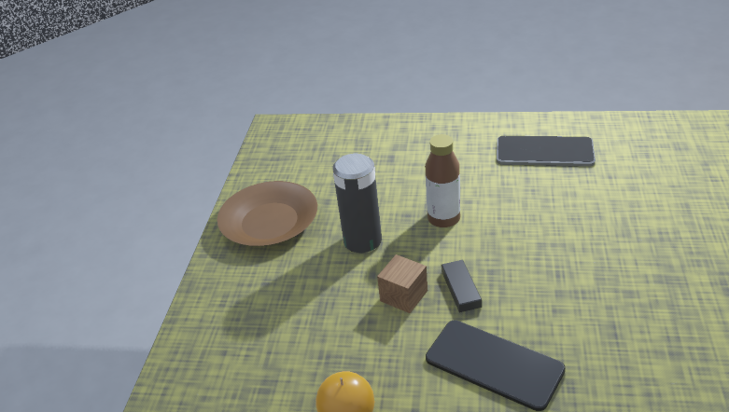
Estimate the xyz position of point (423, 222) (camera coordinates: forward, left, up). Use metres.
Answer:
(1.038, -0.083, -0.023)

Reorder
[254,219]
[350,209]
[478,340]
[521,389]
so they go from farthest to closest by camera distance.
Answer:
[254,219]
[350,209]
[478,340]
[521,389]

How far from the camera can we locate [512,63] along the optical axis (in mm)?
2624

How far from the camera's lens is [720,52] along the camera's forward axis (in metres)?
2.55

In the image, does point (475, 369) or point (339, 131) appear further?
point (339, 131)

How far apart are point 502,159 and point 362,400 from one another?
0.50 metres

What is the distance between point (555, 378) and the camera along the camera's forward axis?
803 millimetres

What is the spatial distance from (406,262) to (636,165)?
16.34 inches

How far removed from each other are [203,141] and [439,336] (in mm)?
1709

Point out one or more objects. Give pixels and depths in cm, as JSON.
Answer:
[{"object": "plate", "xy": [267, 212], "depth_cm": 108.1}, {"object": "block", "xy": [461, 286], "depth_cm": 91.4}, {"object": "phone", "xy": [497, 364], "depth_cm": 82.5}]

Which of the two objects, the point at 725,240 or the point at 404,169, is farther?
the point at 404,169

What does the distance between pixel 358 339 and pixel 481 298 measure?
156mm

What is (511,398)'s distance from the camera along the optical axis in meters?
0.79

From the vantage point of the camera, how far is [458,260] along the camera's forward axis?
0.95 metres

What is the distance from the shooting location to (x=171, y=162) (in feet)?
7.67

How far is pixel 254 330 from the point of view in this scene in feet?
2.99

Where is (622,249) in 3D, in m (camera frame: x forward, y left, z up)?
(0.960, -0.336, -0.057)

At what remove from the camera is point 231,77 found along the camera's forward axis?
273.5 cm
